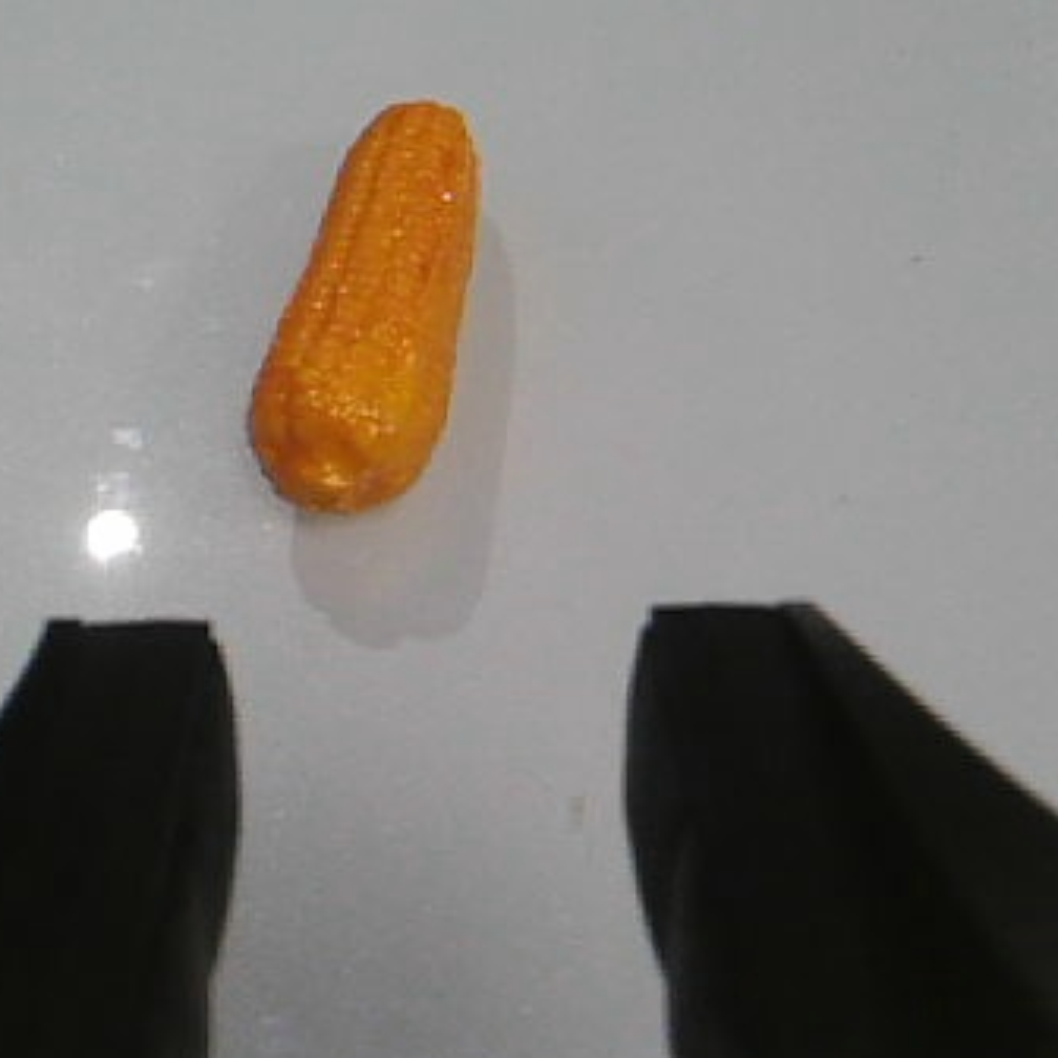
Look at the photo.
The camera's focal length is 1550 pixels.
Q: I'd like to know the width of the corn located at (x=354, y=388).
A: roughly 4.2 cm
Q: I want to know how far the corn located at (x=354, y=388) is from the camera.
A: Maybe 36.3 cm.
